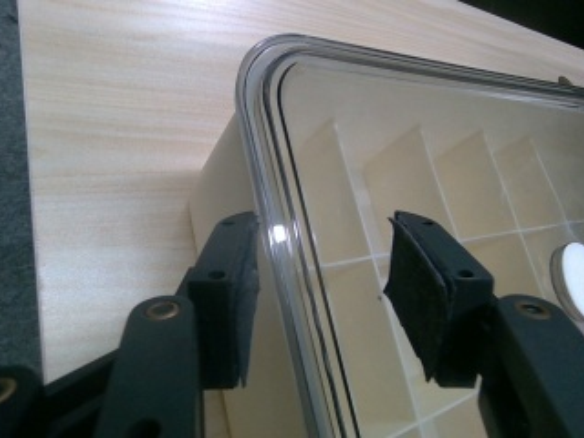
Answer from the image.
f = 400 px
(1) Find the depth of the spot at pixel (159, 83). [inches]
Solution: The depth is 7.5 in.
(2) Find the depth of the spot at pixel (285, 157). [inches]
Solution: The depth is 3.7 in.
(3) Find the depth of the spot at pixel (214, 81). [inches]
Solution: The depth is 8.1 in.
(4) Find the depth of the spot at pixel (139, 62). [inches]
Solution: The depth is 7.3 in.
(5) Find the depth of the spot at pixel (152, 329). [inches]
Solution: The depth is 2.5 in.
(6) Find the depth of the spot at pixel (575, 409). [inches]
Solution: The depth is 1.9 in.
